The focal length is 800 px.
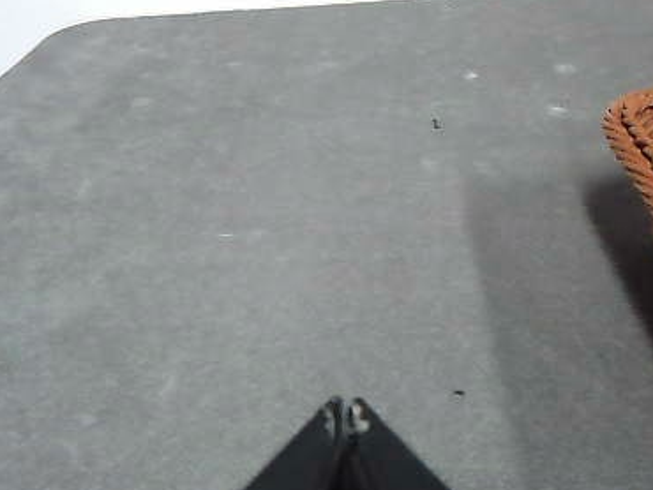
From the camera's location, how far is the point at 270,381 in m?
0.314

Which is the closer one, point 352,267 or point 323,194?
point 352,267

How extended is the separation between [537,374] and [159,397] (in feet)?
0.479

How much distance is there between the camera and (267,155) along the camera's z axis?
48.5cm

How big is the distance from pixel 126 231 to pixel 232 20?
0.367 m

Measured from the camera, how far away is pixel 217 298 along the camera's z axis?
0.364m

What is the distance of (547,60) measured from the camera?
0.575m

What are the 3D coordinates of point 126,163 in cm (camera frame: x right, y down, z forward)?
(-12.3, -5.0, 49.6)

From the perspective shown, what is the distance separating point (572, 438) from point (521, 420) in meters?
0.018

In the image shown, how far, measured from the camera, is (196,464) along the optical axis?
28.2cm

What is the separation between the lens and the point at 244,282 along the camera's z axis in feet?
1.226

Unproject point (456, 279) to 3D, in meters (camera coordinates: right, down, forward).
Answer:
(0.059, 0.016, 0.361)

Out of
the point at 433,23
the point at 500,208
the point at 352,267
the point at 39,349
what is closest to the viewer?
the point at 39,349

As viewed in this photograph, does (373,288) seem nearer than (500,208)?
Yes

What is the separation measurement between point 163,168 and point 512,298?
0.236 metres

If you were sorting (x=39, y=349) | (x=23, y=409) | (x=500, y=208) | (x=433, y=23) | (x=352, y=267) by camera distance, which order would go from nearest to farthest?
(x=23, y=409), (x=39, y=349), (x=352, y=267), (x=500, y=208), (x=433, y=23)

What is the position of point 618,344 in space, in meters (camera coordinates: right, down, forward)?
(0.115, 0.039, 0.314)

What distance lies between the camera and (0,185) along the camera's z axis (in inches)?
19.01

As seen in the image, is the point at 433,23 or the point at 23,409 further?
the point at 433,23

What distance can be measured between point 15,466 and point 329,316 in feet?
0.444

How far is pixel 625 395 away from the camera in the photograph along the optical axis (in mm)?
290

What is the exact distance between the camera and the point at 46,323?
360mm

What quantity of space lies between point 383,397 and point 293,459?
0.654 feet
